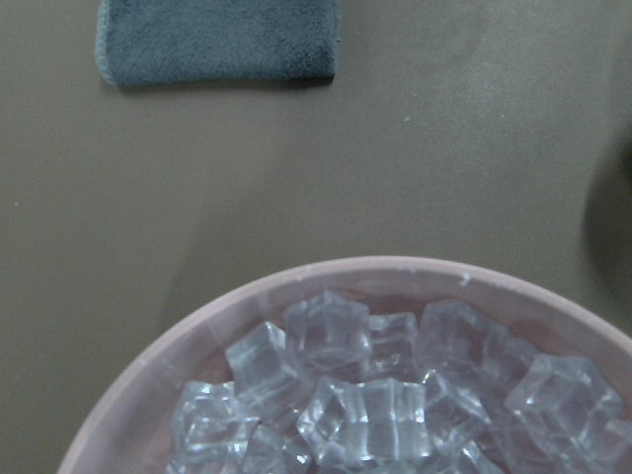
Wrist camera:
Which object has the greater depth, the point at (x=522, y=304) or the point at (x=399, y=23)? Answer in a sentence.
Answer: Measured from the camera, the farther of the point at (x=522, y=304) and the point at (x=399, y=23) is the point at (x=399, y=23).
What depth would a depth sensor at the camera report for the point at (x=287, y=222)? No need to be exact. Answer in a sentence.
Answer: The distance between the lens and the point at (x=287, y=222) is 9in.
The point at (x=592, y=85) — depth? No need to be exact. Answer in a sentence.
Answer: From where the picture was taken, the point at (x=592, y=85) is about 9in away.
Estimate the distance between the camera and the point at (x=258, y=192). No need to be exact. Answer in a sentence.
Answer: The depth of the point at (x=258, y=192) is 9in.
Give me the range from the camera to the point at (x=92, y=202). No need to be exact. Answer in a sentence.
Answer: From the lens, the point at (x=92, y=202) is about 10in away.
For this image, determine the depth of the point at (x=512, y=141). No need to be exact. Answer in a sentence.
Answer: The z-distance from the camera to the point at (x=512, y=141) is 9in.
